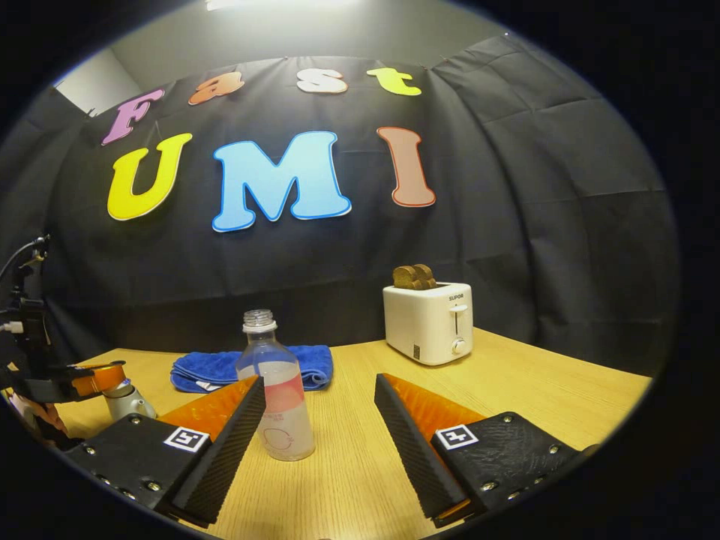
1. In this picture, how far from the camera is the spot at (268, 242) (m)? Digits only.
0.560
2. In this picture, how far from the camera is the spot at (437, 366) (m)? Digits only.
0.417
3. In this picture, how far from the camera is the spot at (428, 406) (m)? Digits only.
0.100
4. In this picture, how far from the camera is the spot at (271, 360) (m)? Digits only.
0.169
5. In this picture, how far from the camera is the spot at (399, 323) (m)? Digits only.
0.519
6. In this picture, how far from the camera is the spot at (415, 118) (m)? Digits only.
0.701
